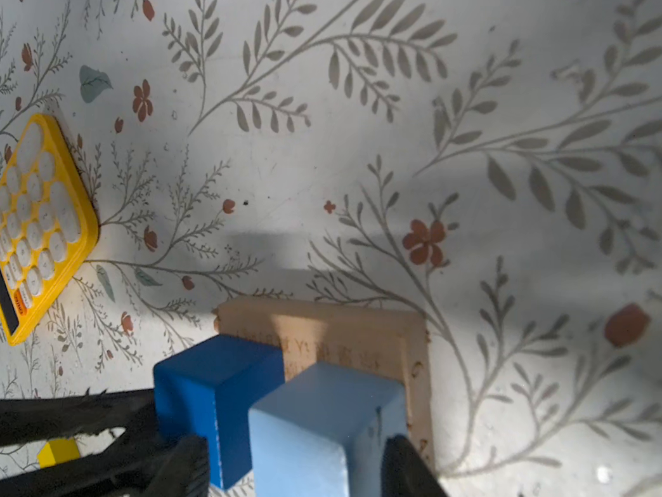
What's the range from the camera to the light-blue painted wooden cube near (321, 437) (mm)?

Roughly 98 millimetres.

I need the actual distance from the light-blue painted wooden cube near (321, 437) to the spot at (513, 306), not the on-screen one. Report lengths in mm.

Roughly 57 millimetres.

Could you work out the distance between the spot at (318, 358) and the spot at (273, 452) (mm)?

Roughly 32 millimetres.

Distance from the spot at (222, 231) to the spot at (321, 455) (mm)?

Roughly 96 millimetres.

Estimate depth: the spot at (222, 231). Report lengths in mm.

Roughly 170 millimetres.

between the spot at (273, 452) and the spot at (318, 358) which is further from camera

The spot at (318, 358).

